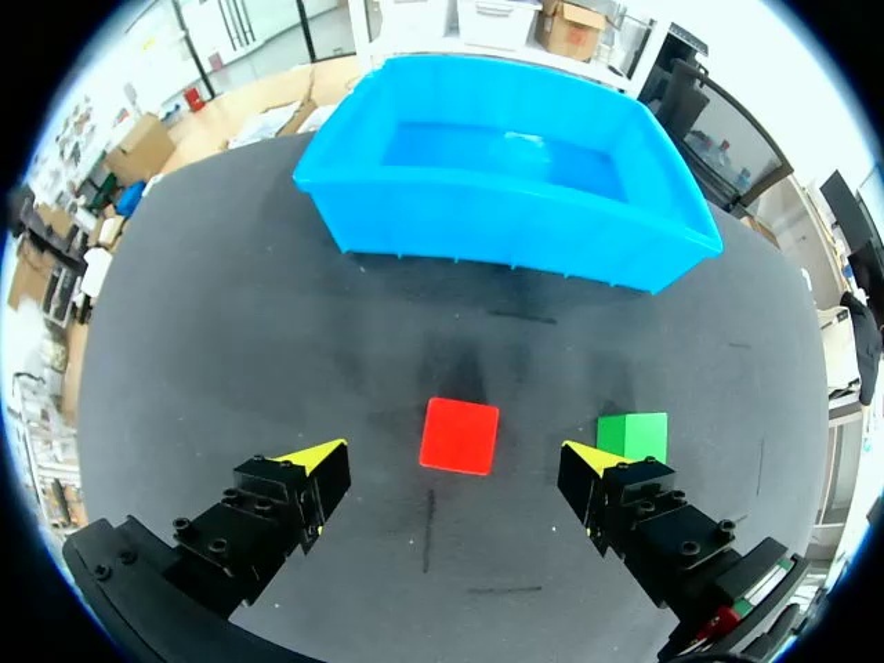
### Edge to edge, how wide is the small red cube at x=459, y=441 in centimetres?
2.9 cm.

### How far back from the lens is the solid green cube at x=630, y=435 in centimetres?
11.9 cm.

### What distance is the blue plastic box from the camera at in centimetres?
19.8 cm.

